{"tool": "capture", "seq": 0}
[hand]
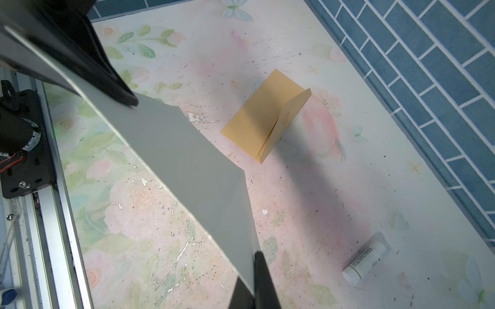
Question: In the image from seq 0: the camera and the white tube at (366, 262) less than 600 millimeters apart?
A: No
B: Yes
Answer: B

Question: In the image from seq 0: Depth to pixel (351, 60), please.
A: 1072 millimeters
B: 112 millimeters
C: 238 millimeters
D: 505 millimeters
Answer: D

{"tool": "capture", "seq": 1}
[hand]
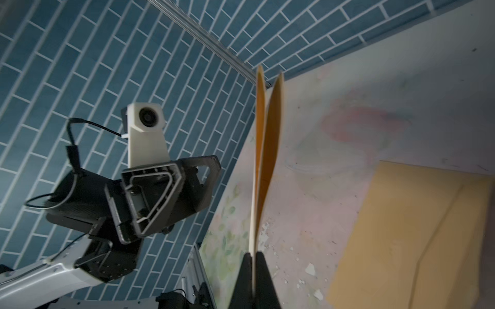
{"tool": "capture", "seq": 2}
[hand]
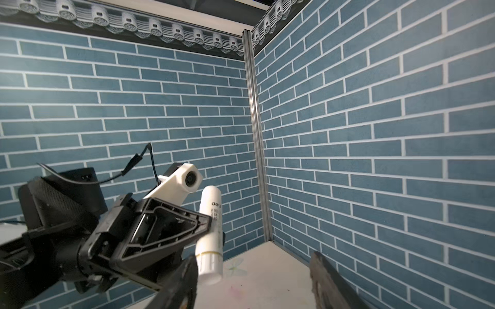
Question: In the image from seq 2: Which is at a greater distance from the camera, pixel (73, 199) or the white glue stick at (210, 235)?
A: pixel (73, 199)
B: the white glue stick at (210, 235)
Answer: A

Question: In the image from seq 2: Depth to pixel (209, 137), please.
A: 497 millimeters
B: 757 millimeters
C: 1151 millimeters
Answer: B

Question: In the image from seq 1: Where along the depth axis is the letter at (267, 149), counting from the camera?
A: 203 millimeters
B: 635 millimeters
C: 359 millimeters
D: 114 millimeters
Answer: D

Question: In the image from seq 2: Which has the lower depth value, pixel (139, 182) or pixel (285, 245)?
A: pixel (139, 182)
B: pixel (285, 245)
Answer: A

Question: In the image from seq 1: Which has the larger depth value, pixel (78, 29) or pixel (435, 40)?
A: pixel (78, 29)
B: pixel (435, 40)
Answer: A

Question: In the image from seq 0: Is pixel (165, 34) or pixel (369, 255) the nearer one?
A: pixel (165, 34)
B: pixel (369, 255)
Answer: B

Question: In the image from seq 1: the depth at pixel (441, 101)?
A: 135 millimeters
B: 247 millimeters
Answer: B

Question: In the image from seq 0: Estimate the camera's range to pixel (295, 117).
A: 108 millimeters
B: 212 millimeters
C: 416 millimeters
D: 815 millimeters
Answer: C

